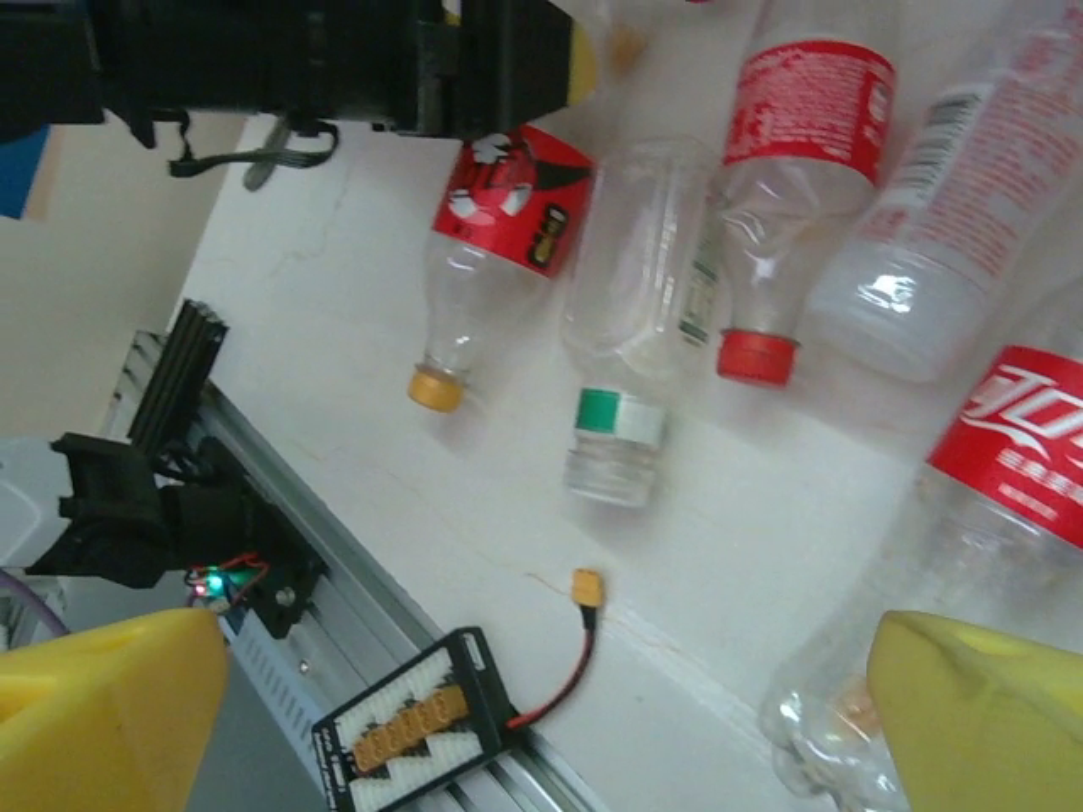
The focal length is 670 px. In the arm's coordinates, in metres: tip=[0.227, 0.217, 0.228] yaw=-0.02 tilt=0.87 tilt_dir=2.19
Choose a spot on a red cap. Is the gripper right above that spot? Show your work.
Red cap: pixel (757, 359)
Where the gripper would land: (855, 578)
Offset right in the image ≈ -0.022 m
Offset up in the image ≈ 0.085 m
Image right, in the arm's axes = (cos(yaw), sin(yaw)) = (cos(-0.02), sin(-0.02)) = (1.000, -0.020)
Image up, in the arm's axes = (-sin(yaw), cos(yaw)) = (0.020, 1.000)
Move = offset right × image right + offset up × image up = -0.022 × (1.000, -0.020) + 0.085 × (0.020, 1.000) = (-0.020, 0.085) m
Goal = tip + move = (0.227, 0.217) + (-0.020, 0.085) = (0.207, 0.302) m
Distance to move = √((-0.020)² + 0.085²) = 0.087 m
Lined up (within 0.02 m)? 0.087 ≥ 0.02, so no
